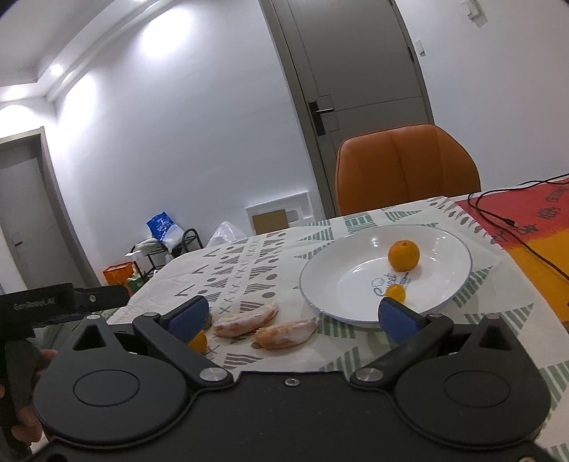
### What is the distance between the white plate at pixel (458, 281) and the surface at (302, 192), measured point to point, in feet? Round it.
5

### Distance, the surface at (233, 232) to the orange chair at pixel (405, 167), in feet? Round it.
4

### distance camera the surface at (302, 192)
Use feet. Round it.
6

